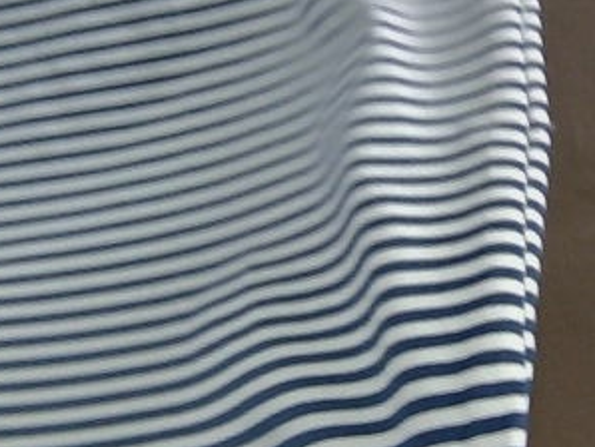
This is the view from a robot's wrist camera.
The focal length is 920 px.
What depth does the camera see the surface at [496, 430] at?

18.7 centimetres

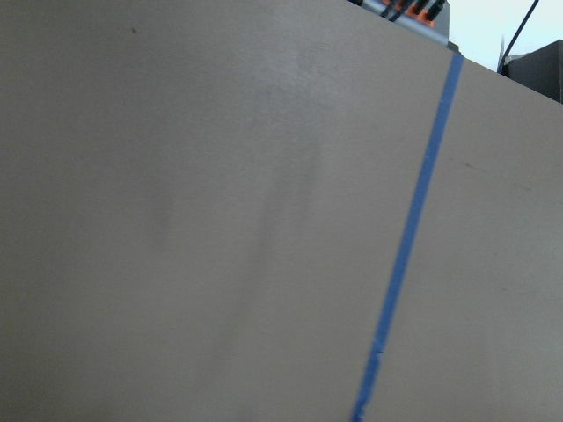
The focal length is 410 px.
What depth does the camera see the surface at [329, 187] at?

27.4 centimetres

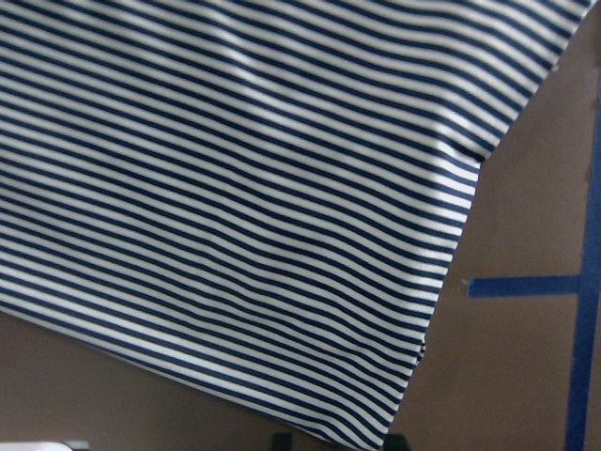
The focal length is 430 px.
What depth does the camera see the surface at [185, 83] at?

19.9 centimetres

